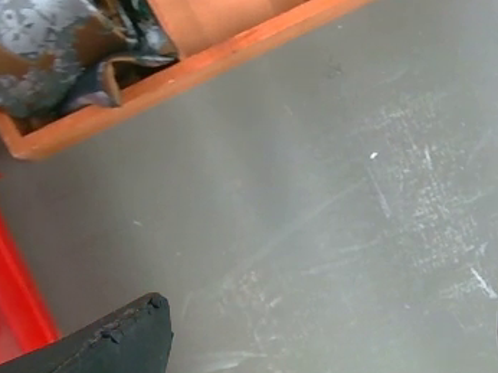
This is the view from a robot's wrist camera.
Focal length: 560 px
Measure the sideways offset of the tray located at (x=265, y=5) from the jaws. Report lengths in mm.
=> Roughly 39 mm left for the tray located at (x=265, y=5).
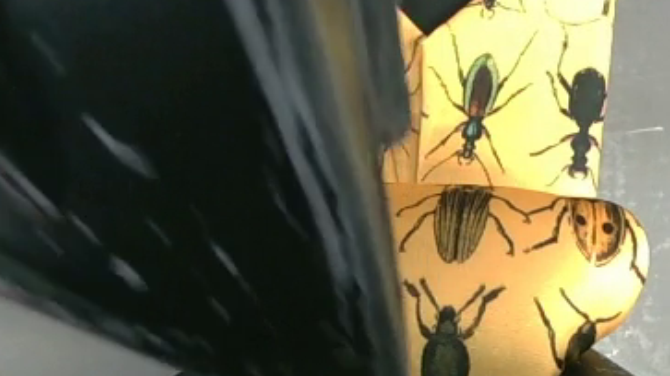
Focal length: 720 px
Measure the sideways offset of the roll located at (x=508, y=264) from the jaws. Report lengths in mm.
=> Roughly 13 mm right for the roll located at (x=508, y=264).
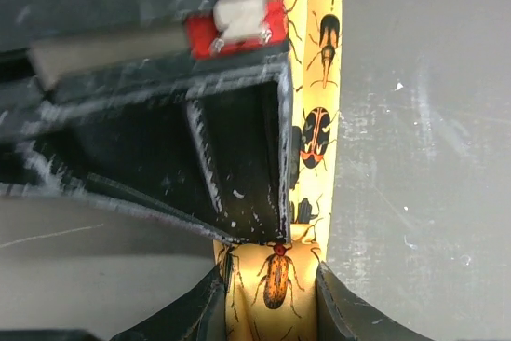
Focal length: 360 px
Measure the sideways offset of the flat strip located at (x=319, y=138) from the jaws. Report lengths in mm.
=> Roughly 19 mm right for the flat strip located at (x=319, y=138).
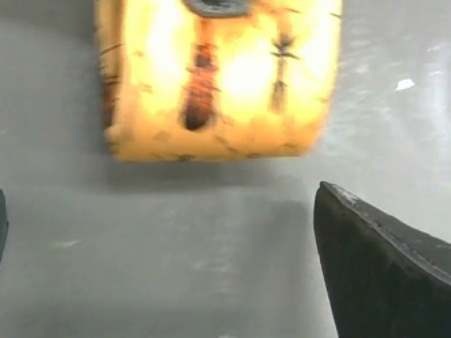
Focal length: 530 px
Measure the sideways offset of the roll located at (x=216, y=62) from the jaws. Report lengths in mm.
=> Roughly 14 mm right for the roll located at (x=216, y=62).
